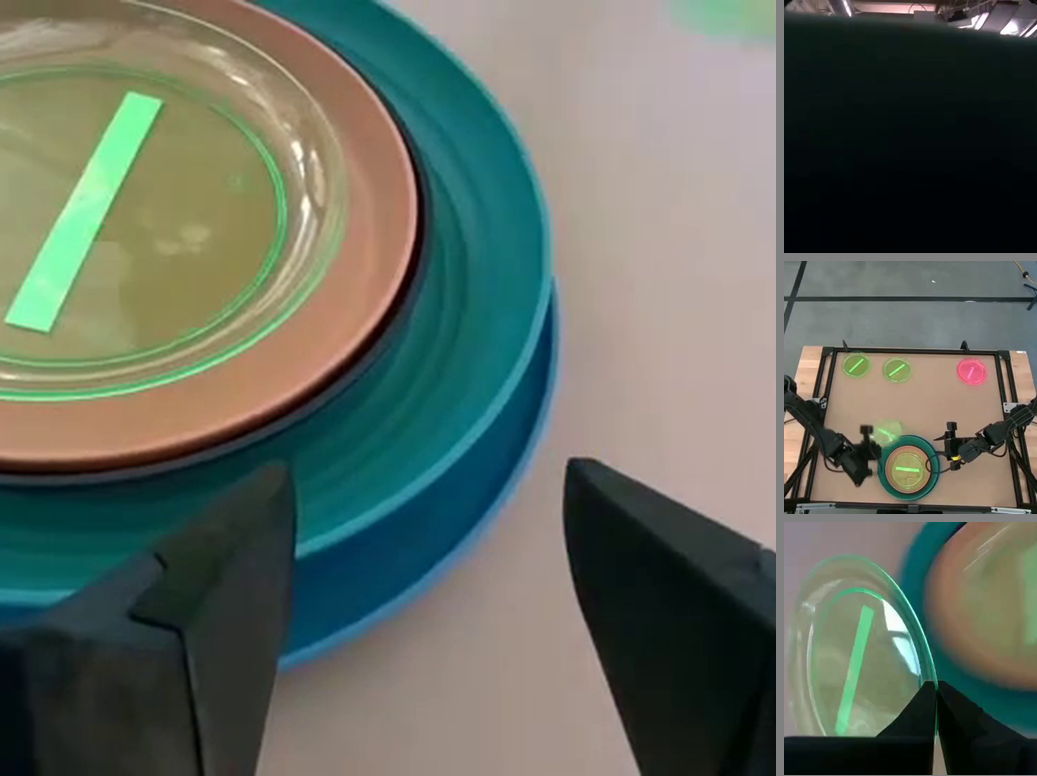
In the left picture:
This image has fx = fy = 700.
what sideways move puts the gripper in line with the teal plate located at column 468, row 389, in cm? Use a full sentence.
The arm's lateral step to align the jaws with the teal plate located at column 468, row 389 is 1.9 cm to the right.
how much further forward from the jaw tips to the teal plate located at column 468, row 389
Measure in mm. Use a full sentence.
Looking down the gripper's axis, the fingertips are behind the teal plate located at column 468, row 389 by 83 mm.
